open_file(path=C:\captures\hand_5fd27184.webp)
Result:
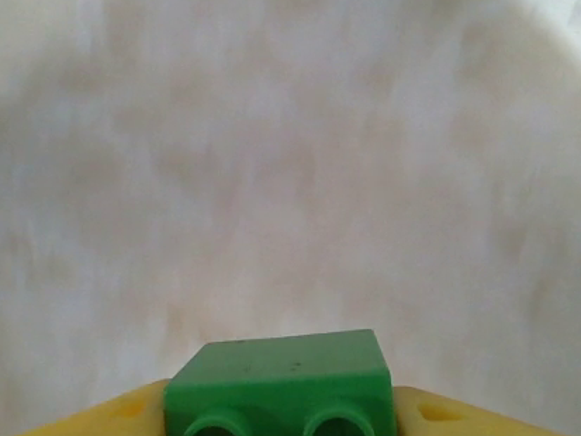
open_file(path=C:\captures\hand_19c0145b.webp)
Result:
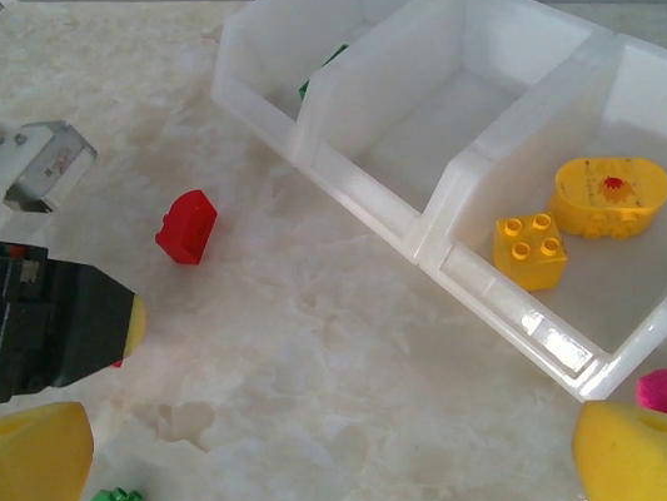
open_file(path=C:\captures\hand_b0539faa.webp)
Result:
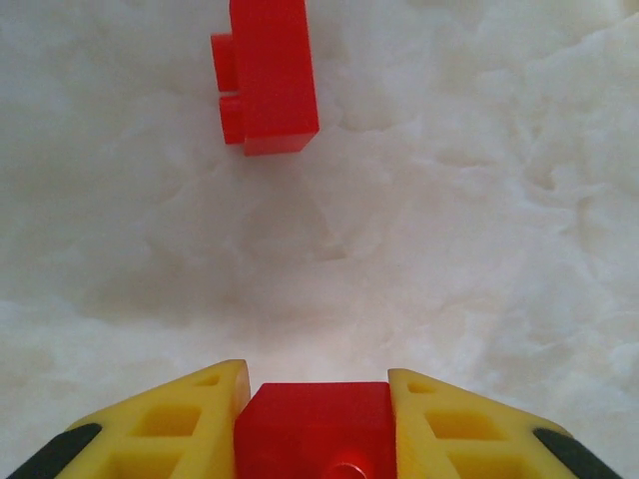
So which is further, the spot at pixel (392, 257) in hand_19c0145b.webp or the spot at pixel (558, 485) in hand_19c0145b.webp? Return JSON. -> {"estimate": "spot at pixel (392, 257) in hand_19c0145b.webp"}
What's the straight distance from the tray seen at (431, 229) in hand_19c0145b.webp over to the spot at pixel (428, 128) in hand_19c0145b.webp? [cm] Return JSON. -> {"estimate_cm": 13.2}
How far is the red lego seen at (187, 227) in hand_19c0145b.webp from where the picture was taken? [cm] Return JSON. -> {"estimate_cm": 35.1}
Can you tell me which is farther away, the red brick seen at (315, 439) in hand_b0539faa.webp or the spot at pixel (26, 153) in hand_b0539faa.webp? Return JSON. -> {"estimate": "spot at pixel (26, 153) in hand_b0539faa.webp"}
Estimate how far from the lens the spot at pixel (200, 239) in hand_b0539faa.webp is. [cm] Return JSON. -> {"estimate_cm": 12.7}
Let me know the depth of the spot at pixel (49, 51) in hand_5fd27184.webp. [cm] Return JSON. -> {"estimate_cm": 31.1}
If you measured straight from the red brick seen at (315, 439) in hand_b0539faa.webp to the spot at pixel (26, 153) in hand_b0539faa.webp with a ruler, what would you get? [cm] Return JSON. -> {"estimate_cm": 11.5}
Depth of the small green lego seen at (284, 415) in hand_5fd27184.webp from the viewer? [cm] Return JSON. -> {"estimate_cm": 7.9}
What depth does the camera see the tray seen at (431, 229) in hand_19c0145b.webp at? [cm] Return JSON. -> {"estimate_cm": 28.7}
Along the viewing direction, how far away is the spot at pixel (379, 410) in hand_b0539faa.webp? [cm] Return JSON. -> {"estimate_cm": 7.7}
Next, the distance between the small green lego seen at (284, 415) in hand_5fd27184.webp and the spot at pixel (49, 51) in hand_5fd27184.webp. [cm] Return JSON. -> {"estimate_cm": 29.7}
